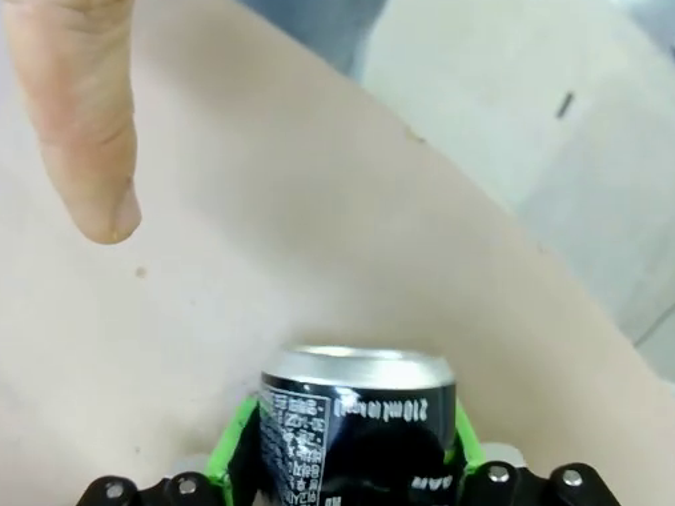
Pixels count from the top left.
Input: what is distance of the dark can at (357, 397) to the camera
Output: about 10.5 cm
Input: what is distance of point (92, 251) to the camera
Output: about 15.2 cm
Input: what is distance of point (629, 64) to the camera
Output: about 111.8 cm
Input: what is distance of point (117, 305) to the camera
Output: about 15.1 cm
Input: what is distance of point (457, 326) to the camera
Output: about 15.4 cm
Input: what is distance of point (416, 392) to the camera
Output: about 10.7 cm
